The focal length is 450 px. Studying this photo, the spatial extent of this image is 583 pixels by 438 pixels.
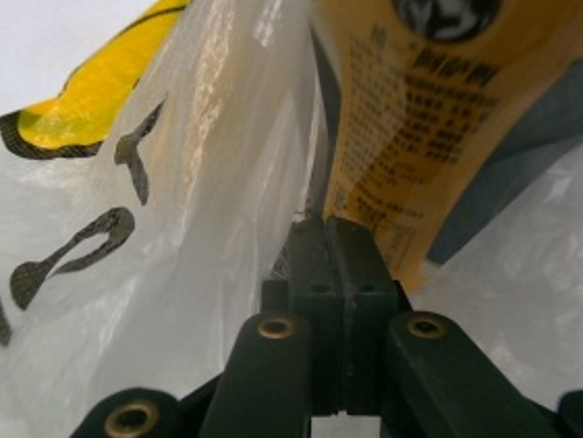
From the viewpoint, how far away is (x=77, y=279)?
15.0cm

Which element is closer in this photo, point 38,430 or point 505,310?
point 38,430

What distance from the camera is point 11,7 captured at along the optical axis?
0.23 meters

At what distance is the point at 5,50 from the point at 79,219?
0.12m

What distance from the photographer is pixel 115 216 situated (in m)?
0.16

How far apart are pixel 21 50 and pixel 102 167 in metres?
0.09

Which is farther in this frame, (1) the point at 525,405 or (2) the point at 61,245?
(2) the point at 61,245

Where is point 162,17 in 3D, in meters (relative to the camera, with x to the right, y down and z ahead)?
(-0.063, -0.099, 0.221)

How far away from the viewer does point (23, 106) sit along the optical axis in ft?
0.65

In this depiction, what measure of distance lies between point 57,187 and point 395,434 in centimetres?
16.5

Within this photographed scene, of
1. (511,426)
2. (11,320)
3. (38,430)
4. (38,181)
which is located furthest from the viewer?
(38,181)

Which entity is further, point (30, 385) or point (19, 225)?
point (19, 225)

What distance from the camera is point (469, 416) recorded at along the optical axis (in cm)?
5.3

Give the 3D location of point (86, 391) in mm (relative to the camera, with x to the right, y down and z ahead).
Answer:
(-61, 51, 131)

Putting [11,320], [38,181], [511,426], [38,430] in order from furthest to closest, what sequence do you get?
[38,181], [11,320], [38,430], [511,426]

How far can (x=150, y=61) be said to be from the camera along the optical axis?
20.7cm

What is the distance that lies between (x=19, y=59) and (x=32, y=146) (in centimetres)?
5.4

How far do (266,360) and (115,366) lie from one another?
0.09 metres

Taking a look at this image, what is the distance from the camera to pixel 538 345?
0.14m

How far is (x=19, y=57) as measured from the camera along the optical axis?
213mm

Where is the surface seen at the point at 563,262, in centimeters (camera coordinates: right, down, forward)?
(9.6, 1.5, 16.0)

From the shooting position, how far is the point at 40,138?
191 mm

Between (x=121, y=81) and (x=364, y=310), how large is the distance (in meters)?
0.17
